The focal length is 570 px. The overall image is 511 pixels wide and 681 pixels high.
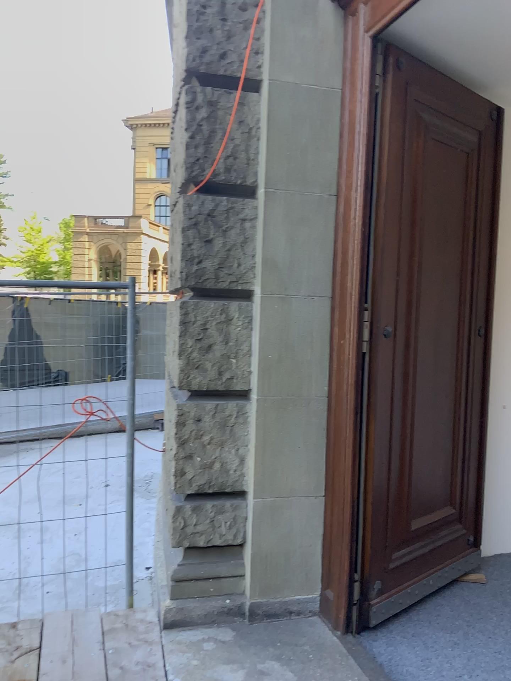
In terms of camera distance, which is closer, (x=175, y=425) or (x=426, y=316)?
(x=175, y=425)

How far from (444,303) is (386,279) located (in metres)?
0.56

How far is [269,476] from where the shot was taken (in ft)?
9.32

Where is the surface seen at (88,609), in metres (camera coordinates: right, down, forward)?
(-0.91, 1.51, 3.09)

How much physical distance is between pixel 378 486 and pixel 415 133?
1.78 metres

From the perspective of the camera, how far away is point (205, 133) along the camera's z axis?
2777mm

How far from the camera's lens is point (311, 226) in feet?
9.21

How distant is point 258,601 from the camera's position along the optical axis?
9.43 feet

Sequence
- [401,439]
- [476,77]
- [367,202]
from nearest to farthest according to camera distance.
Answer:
[367,202] → [401,439] → [476,77]

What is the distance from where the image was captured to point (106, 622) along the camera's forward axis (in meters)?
2.83

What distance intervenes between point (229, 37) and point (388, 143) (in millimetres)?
919

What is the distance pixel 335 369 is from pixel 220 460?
0.73m

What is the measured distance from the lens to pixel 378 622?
113 inches

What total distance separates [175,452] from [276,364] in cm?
67

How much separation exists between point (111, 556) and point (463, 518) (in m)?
2.38

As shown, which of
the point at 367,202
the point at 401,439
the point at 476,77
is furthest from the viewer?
the point at 476,77

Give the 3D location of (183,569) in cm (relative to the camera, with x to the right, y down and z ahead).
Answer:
(-36, 119, 285)

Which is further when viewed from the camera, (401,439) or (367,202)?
(401,439)

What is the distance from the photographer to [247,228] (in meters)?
2.81

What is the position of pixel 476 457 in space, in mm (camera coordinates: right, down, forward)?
(1332, 748, 3398)

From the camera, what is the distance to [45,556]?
4.00 m

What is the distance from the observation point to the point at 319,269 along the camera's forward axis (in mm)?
2828

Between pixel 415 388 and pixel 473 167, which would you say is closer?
pixel 415 388
